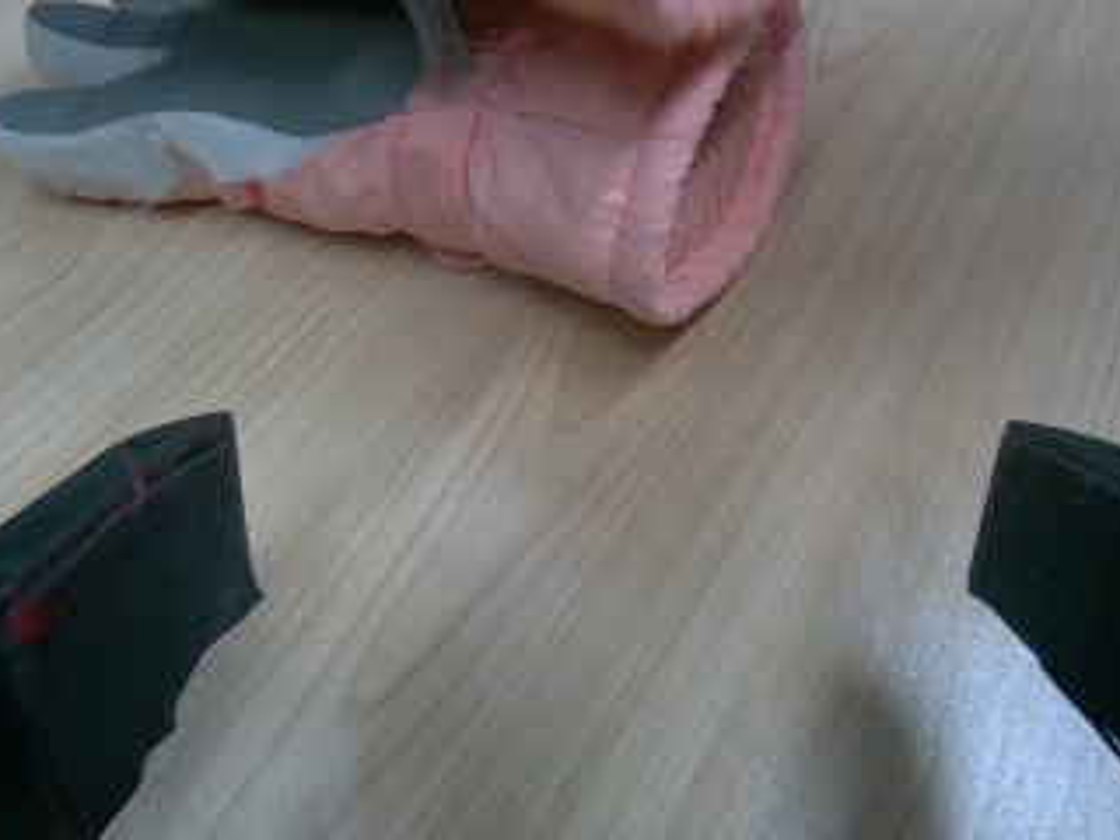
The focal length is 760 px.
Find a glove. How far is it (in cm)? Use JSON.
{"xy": [572, 162], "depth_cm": 13.2}
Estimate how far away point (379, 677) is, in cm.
11.4
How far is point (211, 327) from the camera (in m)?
0.163
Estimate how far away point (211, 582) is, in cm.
7.9
